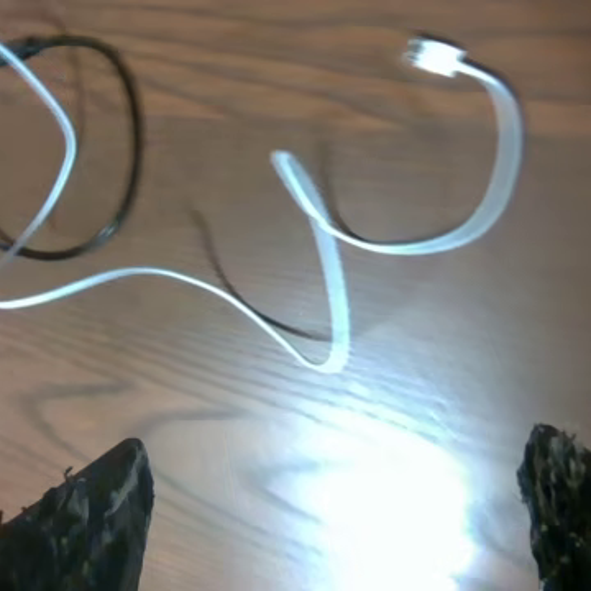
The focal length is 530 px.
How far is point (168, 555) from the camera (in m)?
0.378
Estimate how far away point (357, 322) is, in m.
0.303
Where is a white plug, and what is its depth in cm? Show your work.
Location: (435, 56)
Edges: (409, 48), (460, 65)
Size in the image = sqrt((460 - 409)^2 + (65 - 48)^2) = 54 px
Physical size ≈ 2.8 cm
Depth = focal length * physical size / size in the image = 530 * 2.8 / 54 = 27.5 cm
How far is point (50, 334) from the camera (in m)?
0.383
